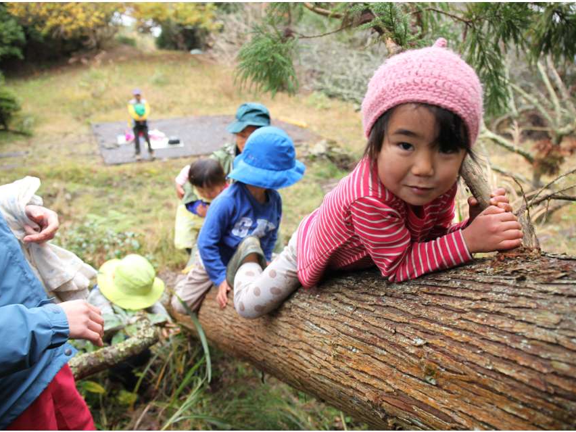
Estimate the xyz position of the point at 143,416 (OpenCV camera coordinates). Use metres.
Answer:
(-0.84, 1.17, 2.59)

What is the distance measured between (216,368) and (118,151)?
598 centimetres

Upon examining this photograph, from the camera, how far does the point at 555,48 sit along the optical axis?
7.98 feet

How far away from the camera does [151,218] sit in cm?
515

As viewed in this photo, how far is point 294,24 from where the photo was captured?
3711mm

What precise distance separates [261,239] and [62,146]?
23.7 ft

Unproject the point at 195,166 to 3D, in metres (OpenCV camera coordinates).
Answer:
(-0.65, -0.35, 3.12)

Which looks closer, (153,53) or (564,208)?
(564,208)

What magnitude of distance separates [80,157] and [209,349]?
19.3ft

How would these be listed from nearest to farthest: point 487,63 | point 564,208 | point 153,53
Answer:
point 487,63 < point 564,208 < point 153,53

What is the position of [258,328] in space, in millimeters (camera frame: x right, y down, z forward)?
(-134, 514, 2018)

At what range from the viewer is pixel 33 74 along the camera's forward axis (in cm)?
1533

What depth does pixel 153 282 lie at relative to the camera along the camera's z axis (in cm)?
283

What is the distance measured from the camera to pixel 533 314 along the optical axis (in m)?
1.04

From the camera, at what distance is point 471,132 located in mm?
1213

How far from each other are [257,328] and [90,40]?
687 inches

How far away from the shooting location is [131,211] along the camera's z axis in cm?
536

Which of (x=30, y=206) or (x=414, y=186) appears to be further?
(x=30, y=206)

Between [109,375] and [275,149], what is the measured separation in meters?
1.72

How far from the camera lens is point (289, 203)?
564 cm

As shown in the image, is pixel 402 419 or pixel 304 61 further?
pixel 304 61

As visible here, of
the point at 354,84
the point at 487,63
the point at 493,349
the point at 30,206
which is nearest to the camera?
the point at 493,349

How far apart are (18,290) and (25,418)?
47 centimetres
